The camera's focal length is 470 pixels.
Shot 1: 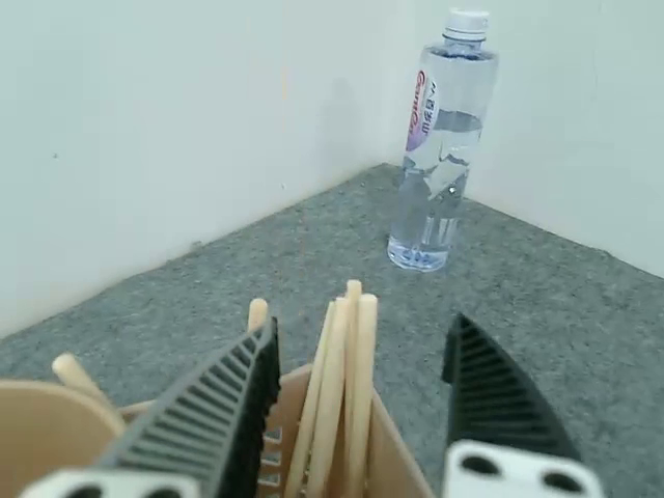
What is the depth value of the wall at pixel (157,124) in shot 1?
0.40 meters
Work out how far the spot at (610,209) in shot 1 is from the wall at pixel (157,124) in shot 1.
0.46 meters
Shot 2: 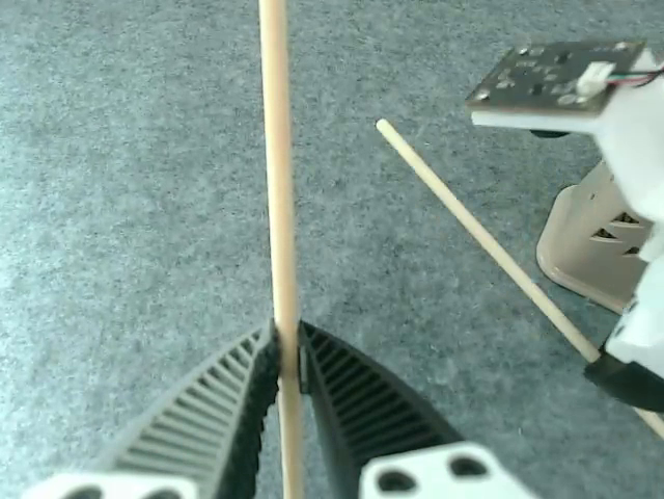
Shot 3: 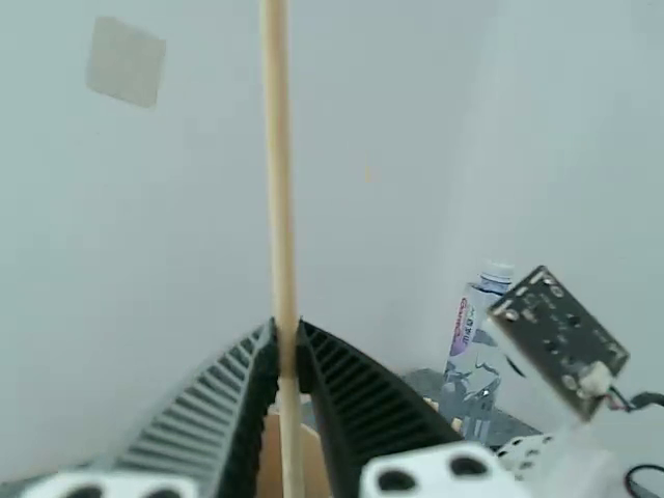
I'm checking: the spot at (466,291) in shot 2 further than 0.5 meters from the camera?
No
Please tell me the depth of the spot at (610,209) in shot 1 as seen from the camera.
0.50 meters
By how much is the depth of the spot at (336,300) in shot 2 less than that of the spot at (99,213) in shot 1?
0.14 meters
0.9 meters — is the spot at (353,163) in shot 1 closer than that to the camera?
Yes
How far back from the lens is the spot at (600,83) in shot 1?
0.46 meters
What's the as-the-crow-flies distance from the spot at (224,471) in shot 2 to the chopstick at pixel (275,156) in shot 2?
0.07 meters
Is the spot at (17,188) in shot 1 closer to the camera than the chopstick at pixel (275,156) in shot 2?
No
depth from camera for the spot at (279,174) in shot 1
0.54 meters
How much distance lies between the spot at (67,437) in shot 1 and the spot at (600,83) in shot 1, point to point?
0.52 meters
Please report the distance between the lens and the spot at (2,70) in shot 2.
0.30 meters
